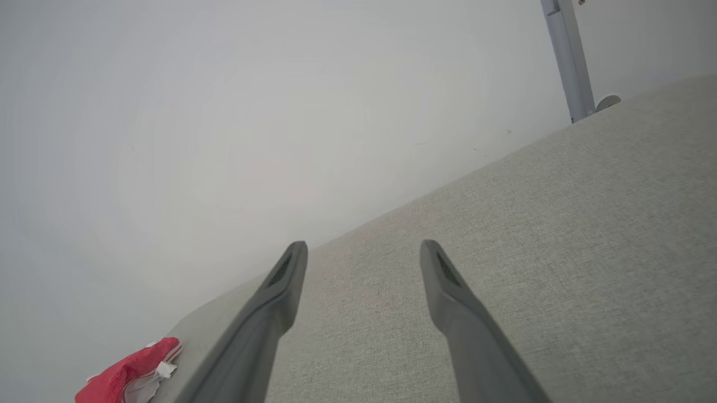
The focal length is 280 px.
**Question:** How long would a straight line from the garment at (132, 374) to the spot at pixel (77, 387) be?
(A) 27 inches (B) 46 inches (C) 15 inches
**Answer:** (A)

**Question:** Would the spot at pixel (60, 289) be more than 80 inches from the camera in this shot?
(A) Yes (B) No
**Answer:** (B)

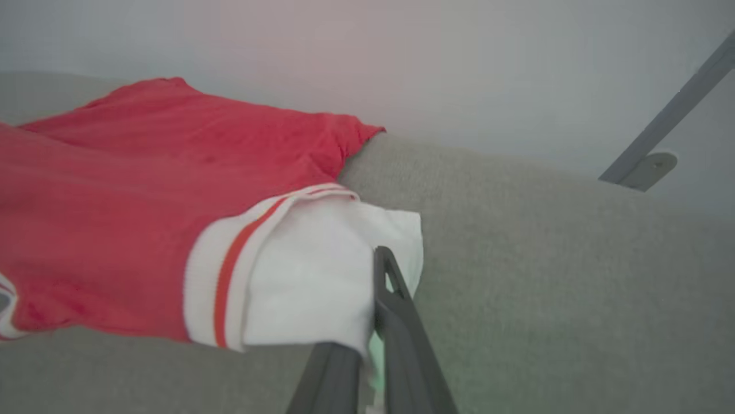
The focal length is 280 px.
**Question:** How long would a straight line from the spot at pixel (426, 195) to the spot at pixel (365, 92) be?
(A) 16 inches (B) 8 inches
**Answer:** (B)

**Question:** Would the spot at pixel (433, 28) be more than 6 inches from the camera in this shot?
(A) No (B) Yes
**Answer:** (B)

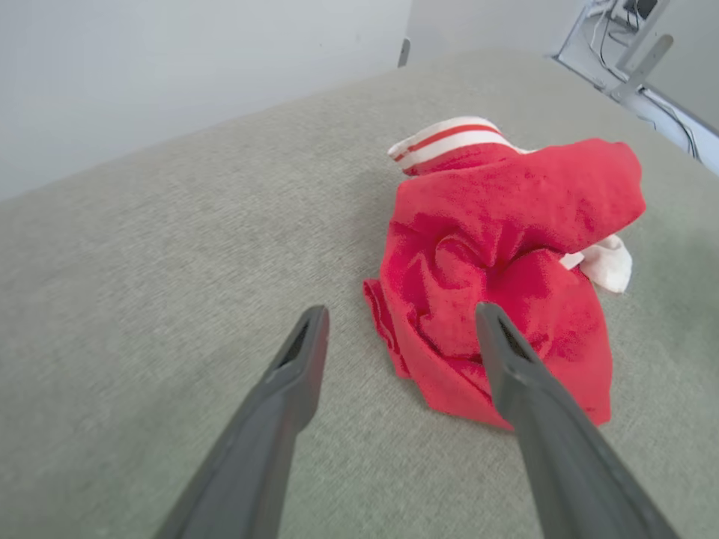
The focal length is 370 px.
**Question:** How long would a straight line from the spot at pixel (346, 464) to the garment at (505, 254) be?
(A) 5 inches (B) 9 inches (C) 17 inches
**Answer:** (A)

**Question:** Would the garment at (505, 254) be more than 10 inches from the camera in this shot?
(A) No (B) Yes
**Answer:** (A)

